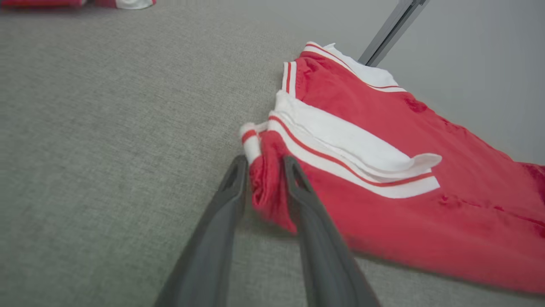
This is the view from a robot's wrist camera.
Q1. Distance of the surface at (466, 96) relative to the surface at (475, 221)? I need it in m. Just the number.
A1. 0.730

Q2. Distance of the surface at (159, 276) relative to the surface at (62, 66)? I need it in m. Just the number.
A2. 0.157

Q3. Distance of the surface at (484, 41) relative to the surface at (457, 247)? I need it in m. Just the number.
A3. 0.730

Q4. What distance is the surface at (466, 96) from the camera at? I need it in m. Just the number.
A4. 0.671

